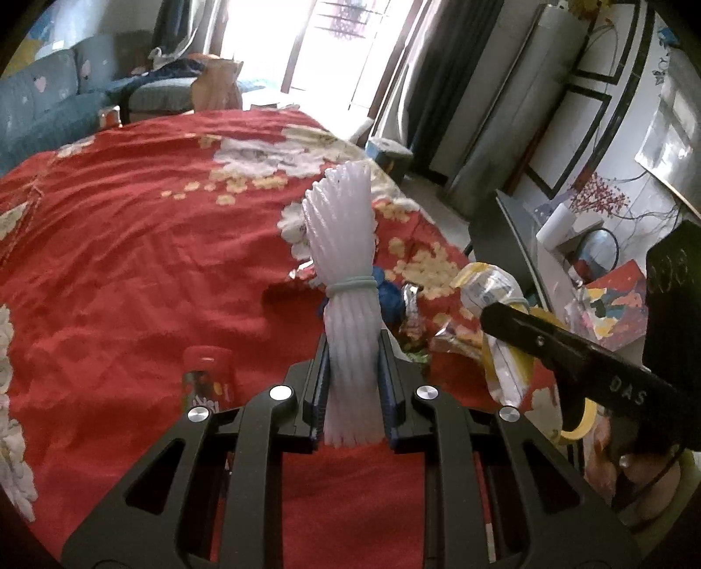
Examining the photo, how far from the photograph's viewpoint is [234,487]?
0.041 meters

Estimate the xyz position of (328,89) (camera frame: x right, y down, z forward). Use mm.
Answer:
(-186, -1595, 1858)

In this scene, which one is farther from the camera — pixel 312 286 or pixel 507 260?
pixel 507 260

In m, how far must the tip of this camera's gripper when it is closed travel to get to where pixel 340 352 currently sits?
0.027

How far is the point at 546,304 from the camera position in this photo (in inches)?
25.11

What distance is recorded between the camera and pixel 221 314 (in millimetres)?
180

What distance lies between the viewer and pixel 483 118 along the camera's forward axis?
4.641 ft

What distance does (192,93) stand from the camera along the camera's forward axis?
607 millimetres

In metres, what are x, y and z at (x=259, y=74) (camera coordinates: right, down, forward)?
(-0.790, -1.767, 1.741)

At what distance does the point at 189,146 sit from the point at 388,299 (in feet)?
1.202

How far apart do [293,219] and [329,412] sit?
210 mm

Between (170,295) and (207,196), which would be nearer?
(170,295)

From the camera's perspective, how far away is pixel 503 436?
5.4cm

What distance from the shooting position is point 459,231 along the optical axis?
1586 millimetres

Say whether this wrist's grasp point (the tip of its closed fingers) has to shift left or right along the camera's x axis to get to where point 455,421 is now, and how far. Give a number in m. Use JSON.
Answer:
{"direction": "right", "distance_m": 0.029}

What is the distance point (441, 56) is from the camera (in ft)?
3.963

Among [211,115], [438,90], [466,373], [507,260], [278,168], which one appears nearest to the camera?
[466,373]

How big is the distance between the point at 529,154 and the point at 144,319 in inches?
81.00

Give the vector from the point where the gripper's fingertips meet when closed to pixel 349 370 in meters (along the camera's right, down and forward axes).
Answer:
(0.000, 0.002, -0.026)

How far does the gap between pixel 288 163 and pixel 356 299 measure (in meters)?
0.314

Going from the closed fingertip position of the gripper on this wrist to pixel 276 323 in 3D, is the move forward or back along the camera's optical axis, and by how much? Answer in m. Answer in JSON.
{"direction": "forward", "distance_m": 0.062}

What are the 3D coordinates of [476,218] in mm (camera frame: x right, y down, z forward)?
(658, -317, 1278)

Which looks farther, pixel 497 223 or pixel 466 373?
pixel 497 223

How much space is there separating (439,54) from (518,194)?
1084 mm

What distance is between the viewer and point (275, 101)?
1033mm

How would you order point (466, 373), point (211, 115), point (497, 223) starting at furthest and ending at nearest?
point (497, 223)
point (211, 115)
point (466, 373)

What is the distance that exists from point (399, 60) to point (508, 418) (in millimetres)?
2258
